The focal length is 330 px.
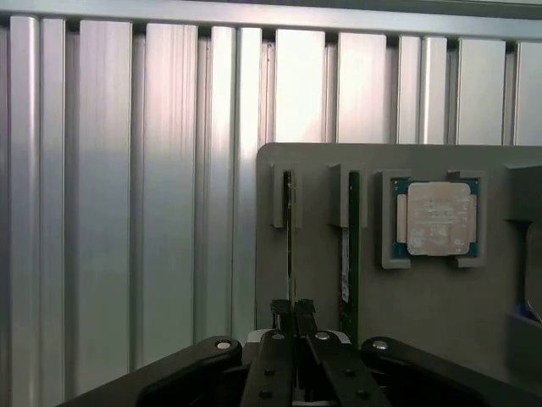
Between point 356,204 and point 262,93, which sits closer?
point 356,204

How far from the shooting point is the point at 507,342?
21.2 centimetres

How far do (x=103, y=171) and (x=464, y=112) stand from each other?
0.233 m

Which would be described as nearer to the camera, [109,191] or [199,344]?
[199,344]

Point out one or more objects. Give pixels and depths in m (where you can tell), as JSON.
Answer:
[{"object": "ram", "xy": [288, 233]}, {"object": "square silver processor", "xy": [436, 219], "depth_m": 0.195}, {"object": "grey holder", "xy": [423, 315], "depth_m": 0.209}]

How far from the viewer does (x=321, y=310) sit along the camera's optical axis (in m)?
0.204

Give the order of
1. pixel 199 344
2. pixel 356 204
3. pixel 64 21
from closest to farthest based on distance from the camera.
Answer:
1. pixel 199 344
2. pixel 356 204
3. pixel 64 21

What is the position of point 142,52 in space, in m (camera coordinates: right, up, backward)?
(-0.080, 0.098, -0.208)

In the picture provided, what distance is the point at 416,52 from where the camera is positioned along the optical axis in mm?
214

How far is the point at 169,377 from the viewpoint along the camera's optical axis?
0.084 m

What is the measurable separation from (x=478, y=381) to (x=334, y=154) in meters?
0.145

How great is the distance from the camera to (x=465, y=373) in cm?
8.5

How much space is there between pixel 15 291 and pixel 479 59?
1.082 feet

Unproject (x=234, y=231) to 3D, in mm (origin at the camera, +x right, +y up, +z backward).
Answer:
(-23, -15, -210)

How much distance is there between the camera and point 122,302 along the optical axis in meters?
0.206

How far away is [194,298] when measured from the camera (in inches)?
8.25

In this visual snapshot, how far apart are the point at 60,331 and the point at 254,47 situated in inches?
8.42

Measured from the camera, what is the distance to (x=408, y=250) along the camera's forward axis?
0.639ft
